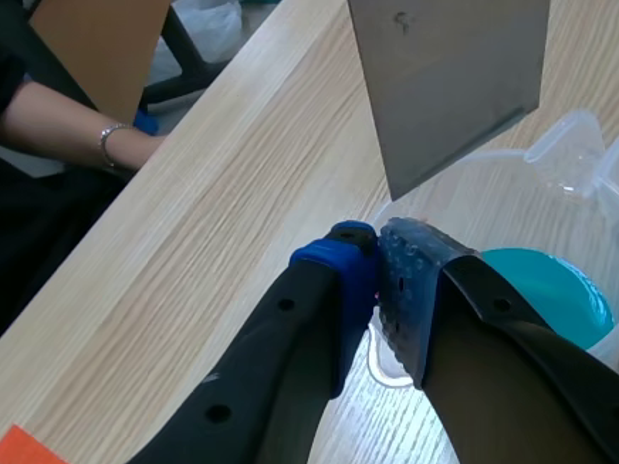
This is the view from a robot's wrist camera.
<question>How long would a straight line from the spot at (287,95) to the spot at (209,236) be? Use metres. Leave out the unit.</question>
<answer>0.133</answer>
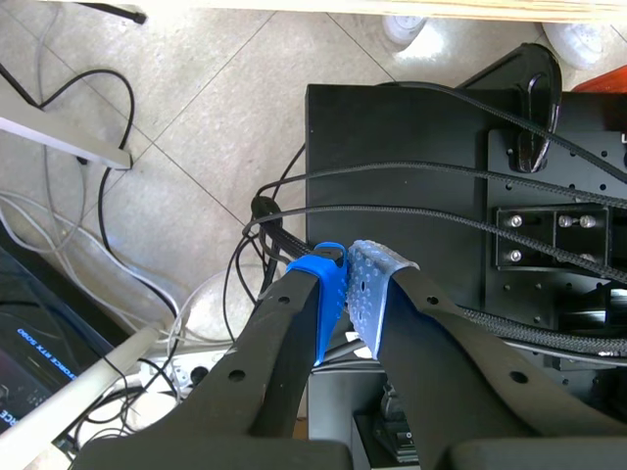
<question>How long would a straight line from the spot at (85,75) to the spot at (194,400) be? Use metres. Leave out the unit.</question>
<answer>0.904</answer>
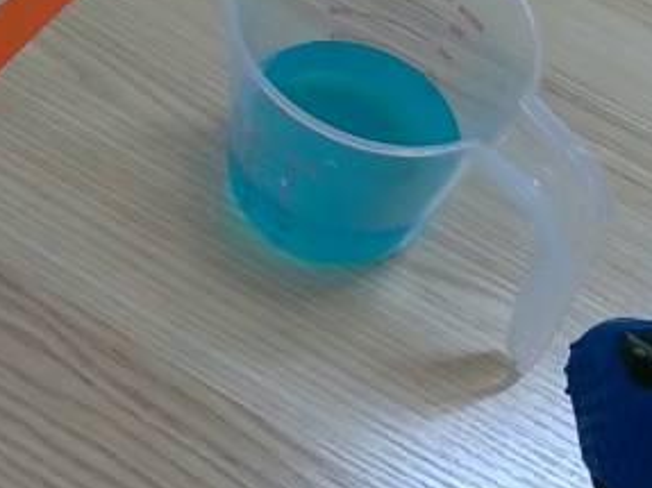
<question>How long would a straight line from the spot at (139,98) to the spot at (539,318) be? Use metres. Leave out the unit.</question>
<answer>0.169</answer>
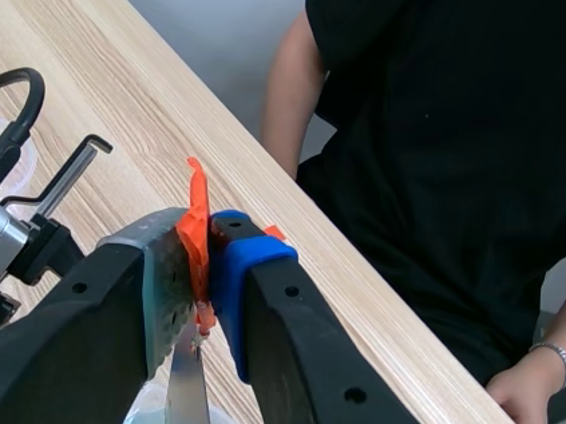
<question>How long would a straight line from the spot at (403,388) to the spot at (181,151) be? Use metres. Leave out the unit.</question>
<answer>0.320</answer>
